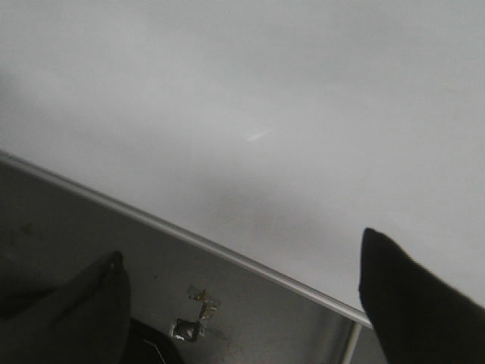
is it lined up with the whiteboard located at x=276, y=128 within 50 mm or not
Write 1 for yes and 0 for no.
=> 1
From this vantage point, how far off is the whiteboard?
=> 300 mm
